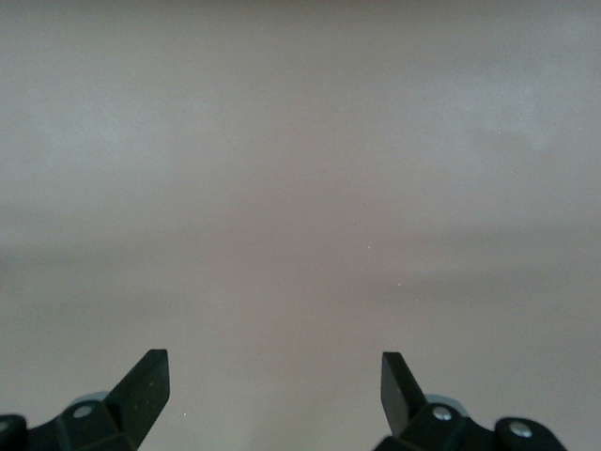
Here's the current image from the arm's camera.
1. Estimate the camera's range to the spot at x=339, y=261. Roughly is fine. Tell me briefly.
58 cm or so.
2. Tell me the distance from the viewpoint to the spot at x=280, y=295. Roughly is fine. Tell me briefly.
Around 59 cm.
3. Need depth of the spot at x=219, y=214 from the camera. Roughly is fine. Tell me briefly.
56 cm or so.
4. What's the as-the-crow-flies distance from the spot at x=219, y=214 to the spot at x=279, y=310? Roughly is fine. Tell me briefly.
Roughly 18 cm in a straight line.
5. camera to the spot at x=279, y=310 distance pls
Roughly is fine. Tell me briefly.
Close to 59 cm.
6. Estimate the distance from the camera to the spot at x=353, y=241. Roughly is fine. Tell me briefly.
Estimated at 58 cm.
7. is the camera less than 20 cm away from the spot at x=173, y=154
No.
